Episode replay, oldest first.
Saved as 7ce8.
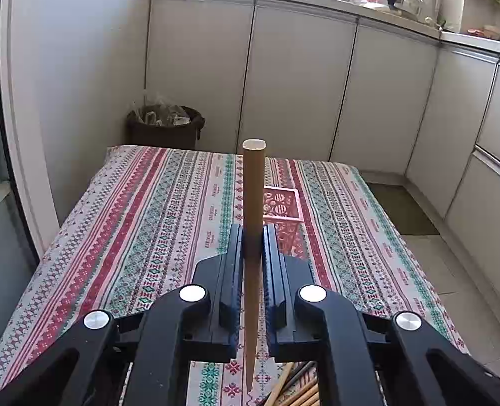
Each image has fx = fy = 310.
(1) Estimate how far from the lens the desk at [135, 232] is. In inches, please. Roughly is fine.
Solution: About 18 inches from the camera.
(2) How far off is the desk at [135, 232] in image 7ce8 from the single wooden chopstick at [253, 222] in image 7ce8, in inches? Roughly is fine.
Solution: They're about 16 inches apart.
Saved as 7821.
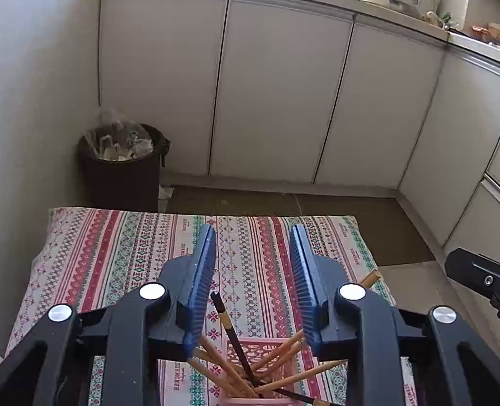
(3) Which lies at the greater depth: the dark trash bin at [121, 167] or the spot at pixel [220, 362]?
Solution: I think the dark trash bin at [121, 167].
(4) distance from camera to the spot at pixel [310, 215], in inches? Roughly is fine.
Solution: 45 inches.
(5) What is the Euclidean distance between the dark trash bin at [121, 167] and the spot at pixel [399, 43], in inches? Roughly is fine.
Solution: That's roughly 38 inches.
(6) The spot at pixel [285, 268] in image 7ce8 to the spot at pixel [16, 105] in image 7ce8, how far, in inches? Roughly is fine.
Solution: ~14 inches
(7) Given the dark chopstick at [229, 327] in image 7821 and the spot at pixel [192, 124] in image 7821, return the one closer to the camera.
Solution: The dark chopstick at [229, 327] in image 7821 is in front.
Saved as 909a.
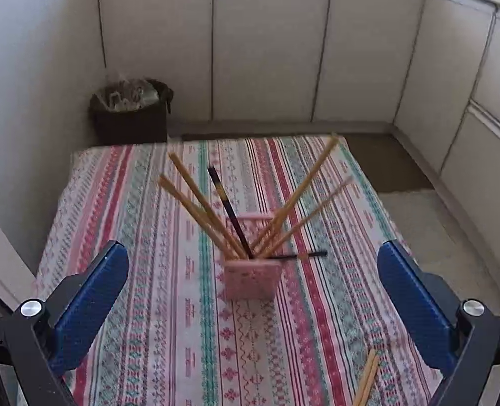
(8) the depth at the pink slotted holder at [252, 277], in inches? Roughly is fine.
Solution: About 14 inches.
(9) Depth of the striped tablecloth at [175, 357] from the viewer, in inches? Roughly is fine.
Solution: That's 13 inches.
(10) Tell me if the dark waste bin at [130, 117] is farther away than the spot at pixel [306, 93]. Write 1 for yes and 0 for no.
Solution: 0
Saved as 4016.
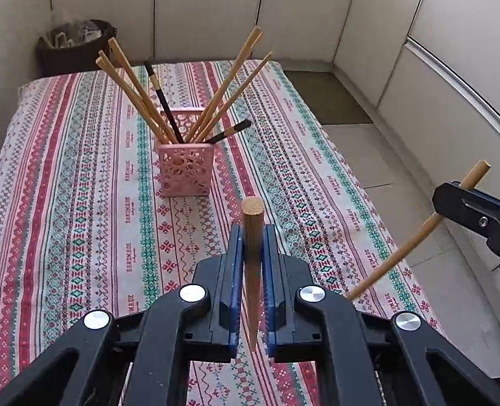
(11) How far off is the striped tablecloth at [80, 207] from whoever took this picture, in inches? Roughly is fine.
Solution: It's about 15 inches away.
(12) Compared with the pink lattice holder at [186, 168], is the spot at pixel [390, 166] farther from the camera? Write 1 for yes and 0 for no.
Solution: 1
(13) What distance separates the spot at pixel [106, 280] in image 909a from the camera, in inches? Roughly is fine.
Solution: Around 4 inches.
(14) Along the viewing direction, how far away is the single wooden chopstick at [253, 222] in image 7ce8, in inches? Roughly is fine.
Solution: Estimated at 4 inches.
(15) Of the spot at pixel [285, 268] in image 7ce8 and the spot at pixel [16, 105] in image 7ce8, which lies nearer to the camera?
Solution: That's the spot at pixel [285, 268] in image 7ce8.
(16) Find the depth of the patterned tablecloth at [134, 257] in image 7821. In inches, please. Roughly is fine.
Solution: It's 19 inches away.
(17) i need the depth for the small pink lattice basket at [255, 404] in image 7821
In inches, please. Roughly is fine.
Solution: Roughly 10 inches.
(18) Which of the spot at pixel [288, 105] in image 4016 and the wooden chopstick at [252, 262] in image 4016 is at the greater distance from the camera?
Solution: Farther: the spot at pixel [288, 105] in image 4016
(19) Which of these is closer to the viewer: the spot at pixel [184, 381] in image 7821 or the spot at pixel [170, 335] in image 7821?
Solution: It's the spot at pixel [170, 335] in image 7821.
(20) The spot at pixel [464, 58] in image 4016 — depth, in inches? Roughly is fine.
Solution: The camera is 25 inches from the spot at pixel [464, 58] in image 4016.
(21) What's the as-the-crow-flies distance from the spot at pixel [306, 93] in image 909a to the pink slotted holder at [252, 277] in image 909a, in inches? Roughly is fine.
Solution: Straight line: 37 inches.
